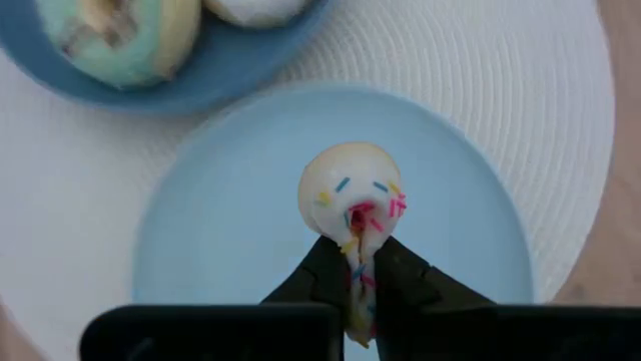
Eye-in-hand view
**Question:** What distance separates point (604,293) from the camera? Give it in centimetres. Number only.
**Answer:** 15.6

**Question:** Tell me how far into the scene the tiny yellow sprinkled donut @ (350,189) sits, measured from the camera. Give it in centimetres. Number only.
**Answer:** 10.3

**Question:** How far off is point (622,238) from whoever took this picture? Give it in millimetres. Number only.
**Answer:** 158

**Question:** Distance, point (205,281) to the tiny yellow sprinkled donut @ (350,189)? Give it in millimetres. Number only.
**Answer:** 103

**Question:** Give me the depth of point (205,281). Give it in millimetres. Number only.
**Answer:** 164

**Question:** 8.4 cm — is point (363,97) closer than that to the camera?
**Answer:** no

